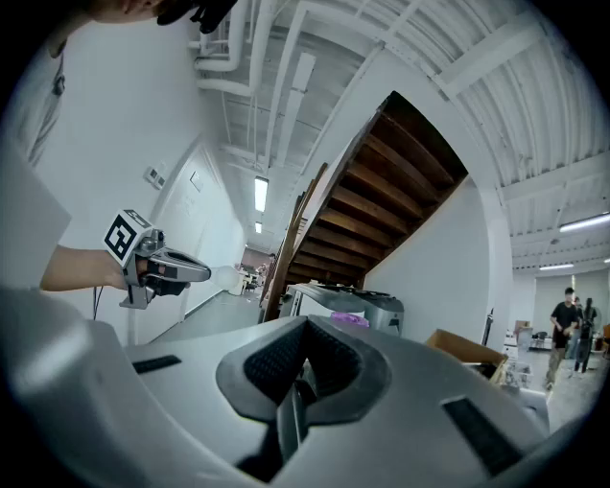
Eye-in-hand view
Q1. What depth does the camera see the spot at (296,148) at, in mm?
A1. 1629 mm

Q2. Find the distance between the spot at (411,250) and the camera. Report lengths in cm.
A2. 156.4 cm

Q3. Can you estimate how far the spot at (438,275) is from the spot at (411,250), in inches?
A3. 18.5 in

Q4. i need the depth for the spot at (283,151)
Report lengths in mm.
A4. 1410 mm

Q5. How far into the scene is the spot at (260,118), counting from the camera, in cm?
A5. 116.9 cm

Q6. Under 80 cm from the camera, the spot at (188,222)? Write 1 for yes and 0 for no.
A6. 0

